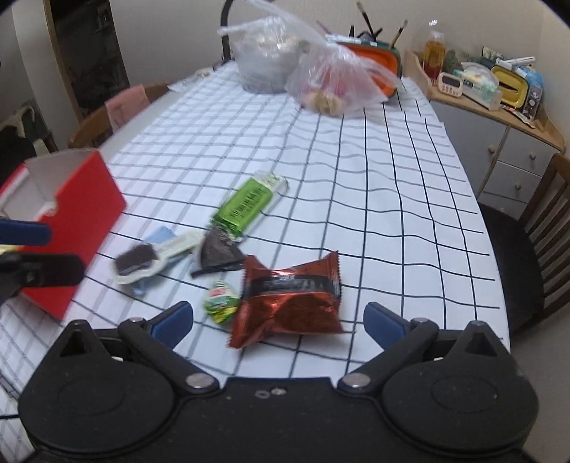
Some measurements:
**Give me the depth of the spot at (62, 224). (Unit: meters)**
0.239 meters.

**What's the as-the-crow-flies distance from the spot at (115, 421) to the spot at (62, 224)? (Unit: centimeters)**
31.2 centimeters.

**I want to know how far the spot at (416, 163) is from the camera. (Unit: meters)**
0.390 meters.

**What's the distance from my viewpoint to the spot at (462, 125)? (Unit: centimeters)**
58.4 centimeters.

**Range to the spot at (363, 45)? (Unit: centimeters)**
44.6 centimeters.

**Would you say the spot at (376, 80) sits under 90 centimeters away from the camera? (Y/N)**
Y.

